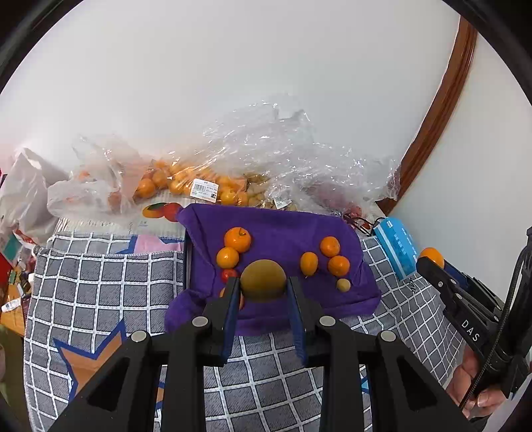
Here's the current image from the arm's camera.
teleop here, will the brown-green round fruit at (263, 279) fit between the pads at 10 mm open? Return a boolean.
false
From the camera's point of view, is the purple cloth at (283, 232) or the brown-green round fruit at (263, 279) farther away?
The more distant is the purple cloth.
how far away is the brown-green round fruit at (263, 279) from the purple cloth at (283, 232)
I get 11.3 in.
